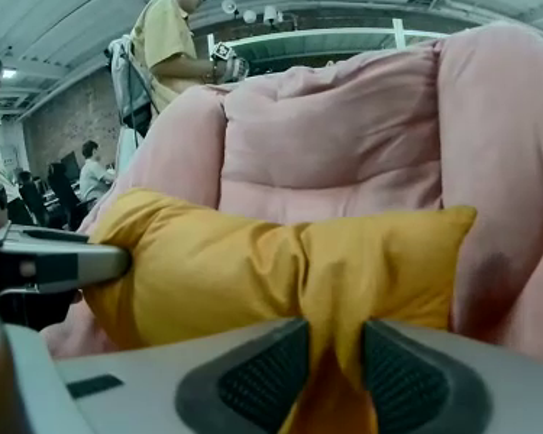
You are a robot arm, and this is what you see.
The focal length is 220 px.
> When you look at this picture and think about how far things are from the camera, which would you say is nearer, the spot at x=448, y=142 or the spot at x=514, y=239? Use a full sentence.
Comparing the spot at x=448, y=142 with the spot at x=514, y=239, the nearer to the camera is the spot at x=514, y=239.
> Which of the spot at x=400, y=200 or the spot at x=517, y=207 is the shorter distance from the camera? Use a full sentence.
Of the spot at x=400, y=200 and the spot at x=517, y=207, nearest the camera position is the spot at x=517, y=207.
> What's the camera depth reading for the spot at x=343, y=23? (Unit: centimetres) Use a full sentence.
From where the picture was taken, the spot at x=343, y=23 is about 213.7 centimeters away.
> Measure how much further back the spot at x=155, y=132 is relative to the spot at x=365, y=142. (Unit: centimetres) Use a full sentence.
How much farther the spot at x=155, y=132 is than the spot at x=365, y=142 from the camera: 13.5 centimeters.
